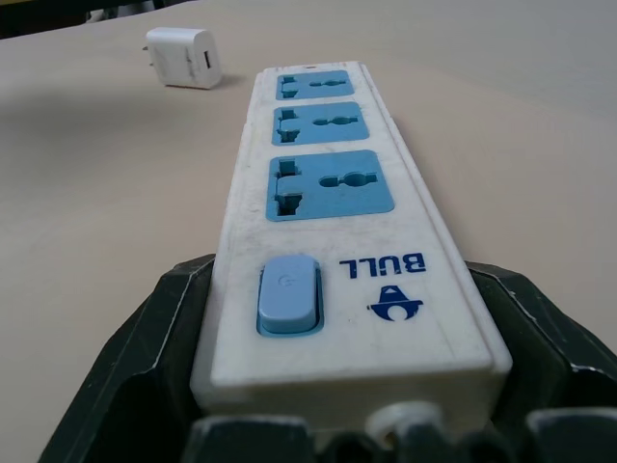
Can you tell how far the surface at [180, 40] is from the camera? 26.5 cm
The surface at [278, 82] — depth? 17.2 cm
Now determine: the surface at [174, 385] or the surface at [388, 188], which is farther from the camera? the surface at [388, 188]
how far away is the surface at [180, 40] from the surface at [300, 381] 27.1 cm
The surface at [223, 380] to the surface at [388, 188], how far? 6.3 cm
